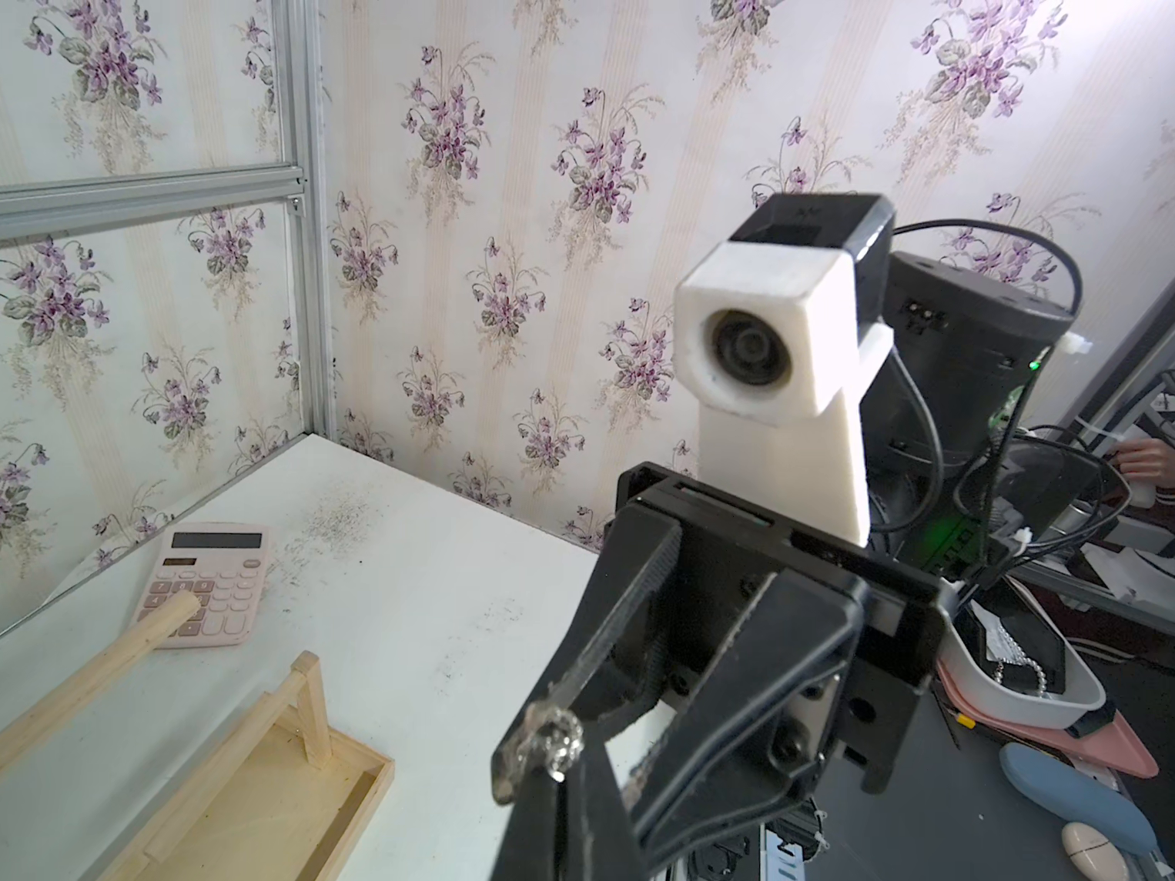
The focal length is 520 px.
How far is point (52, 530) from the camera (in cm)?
58.7
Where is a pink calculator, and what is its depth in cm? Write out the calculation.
Location: (212, 562)
Opposite edges: (202, 522), (202, 646)
Size in pixels = 646 − 522 = 124 px
Actual size ≈ 15.3 cm
Depth = focal length × actual size ÷ size in pixels = 520 × 15.3 ÷ 124 = 64.2 cm
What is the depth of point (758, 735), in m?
0.15
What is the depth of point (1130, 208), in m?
0.51
